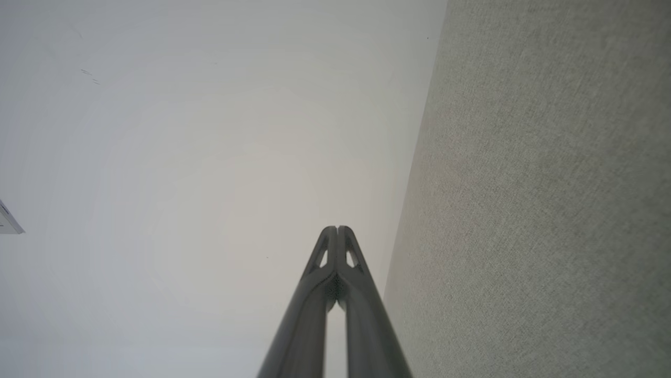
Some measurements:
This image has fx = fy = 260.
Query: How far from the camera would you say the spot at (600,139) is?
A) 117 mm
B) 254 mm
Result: A)
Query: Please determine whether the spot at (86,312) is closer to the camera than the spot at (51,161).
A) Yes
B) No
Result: B)
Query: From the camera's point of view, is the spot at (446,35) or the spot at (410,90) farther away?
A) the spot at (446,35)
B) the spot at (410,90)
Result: B)
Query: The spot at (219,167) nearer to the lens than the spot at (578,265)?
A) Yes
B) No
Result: B)
